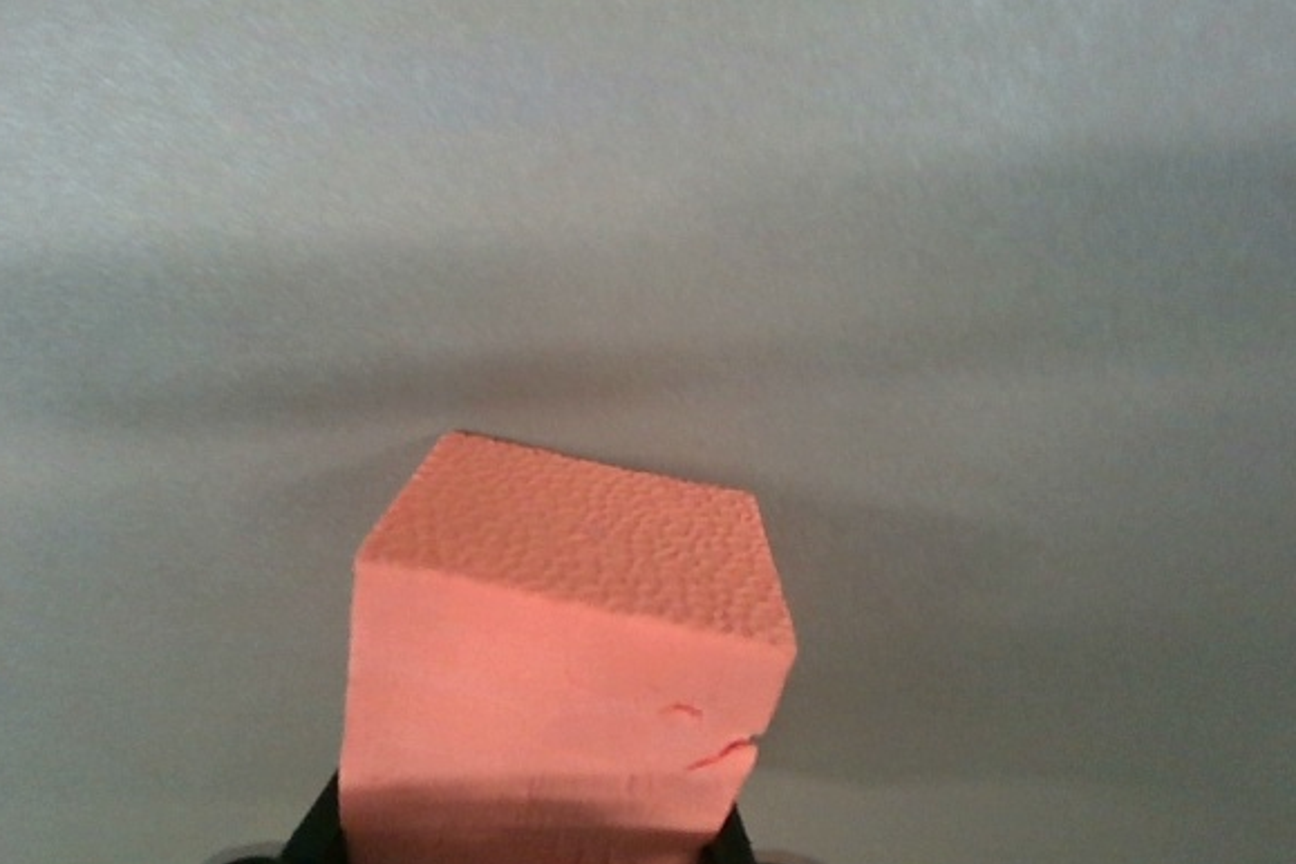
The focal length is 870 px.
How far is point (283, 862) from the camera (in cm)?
12.0
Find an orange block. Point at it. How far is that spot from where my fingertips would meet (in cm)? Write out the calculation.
Where the fingertips would meet: pixel (532, 836), depth ≈ 16.4 cm
Orange block: pixel (571, 632), depth ≈ 11.3 cm
Ahead = object depth - fingertip depth = 11.3 - 16.4 = -5.1 cm
Right of the fingertips ≈ 0.8 cm
Down from the fingertips ≈ -4.6 cm
Total distance = sqrt(ahead^2 + right^2 + down^2) = sqrt((-5.1)^2 + 0.8^2 + (-4.6)^2) = 6.9 cm
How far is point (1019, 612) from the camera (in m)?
0.164
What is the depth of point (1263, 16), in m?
0.127
